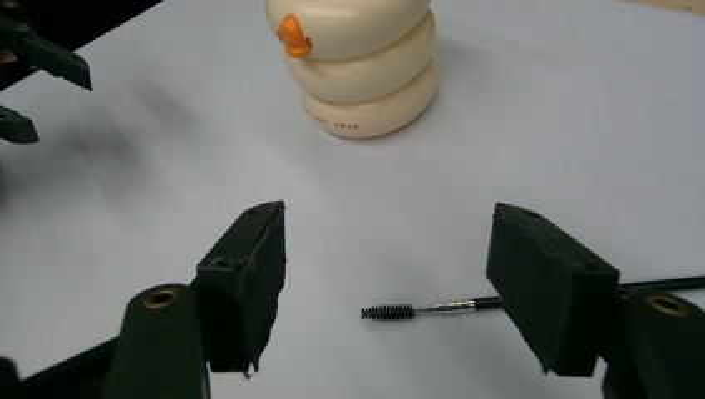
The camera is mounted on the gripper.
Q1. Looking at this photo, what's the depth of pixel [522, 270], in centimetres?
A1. 8.3

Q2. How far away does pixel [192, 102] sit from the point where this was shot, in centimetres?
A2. 34.6

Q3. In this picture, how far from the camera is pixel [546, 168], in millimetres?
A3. 215

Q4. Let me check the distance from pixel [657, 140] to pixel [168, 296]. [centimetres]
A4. 25.8

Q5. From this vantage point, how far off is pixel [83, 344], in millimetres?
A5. 226

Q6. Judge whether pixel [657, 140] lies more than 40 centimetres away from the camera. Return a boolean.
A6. false

